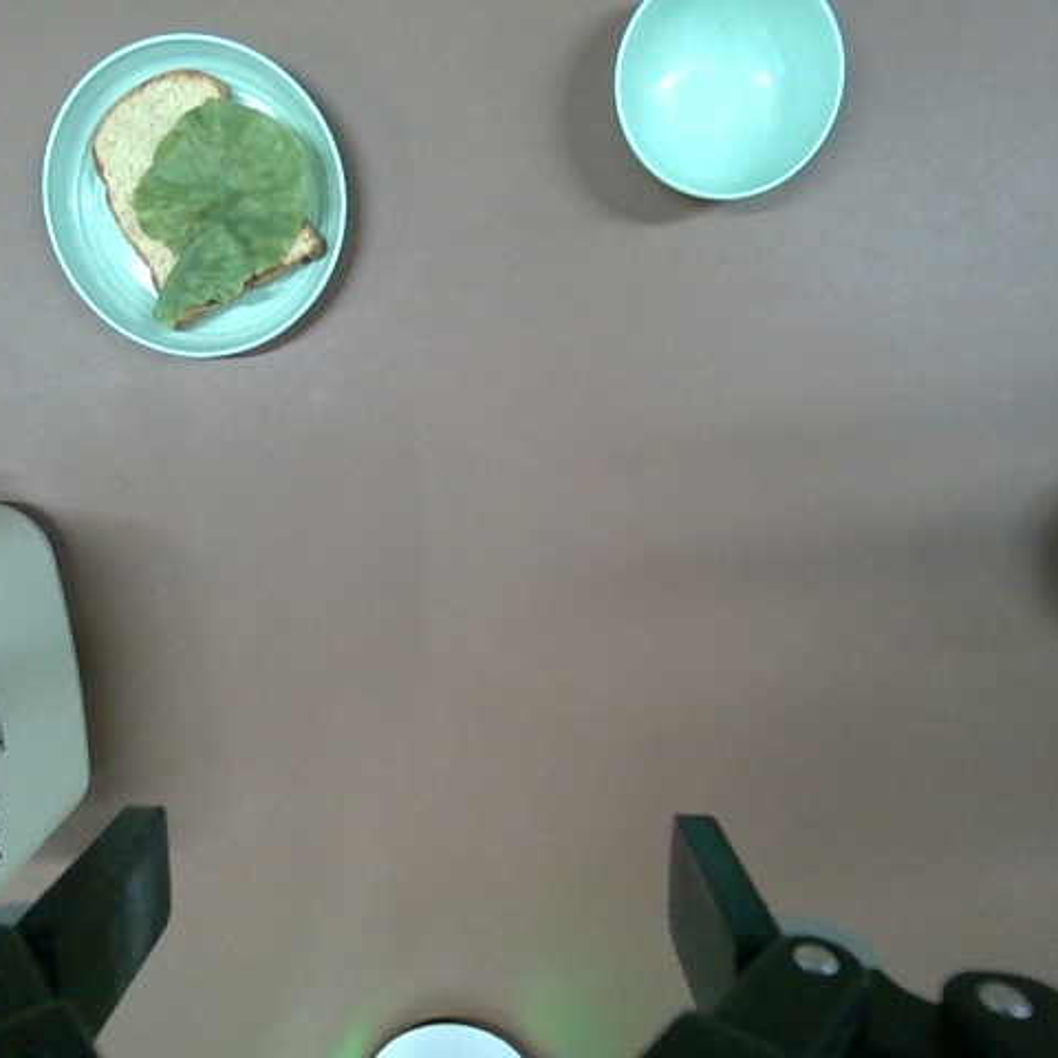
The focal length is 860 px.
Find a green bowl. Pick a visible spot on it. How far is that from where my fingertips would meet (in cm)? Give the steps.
Where the fingertips would meet: pixel (420, 861), depth ≈ 16.4 cm
Green bowl: pixel (728, 87), depth ≈ 54.2 cm
Ahead = object depth − fingertip depth = 54.2 − 16.4 = 37.8 cm
Right of the fingertips ≈ 17.3 cm
Down from the fingertips ≈ -35.1 cm
Distance = √(ahead² + right² + down²) = √(37.8² + 17.3² + (-35.1)²) = 54.4 cm
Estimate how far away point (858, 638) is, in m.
0.628
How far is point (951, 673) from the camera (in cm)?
63.1
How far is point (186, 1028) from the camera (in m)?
0.715
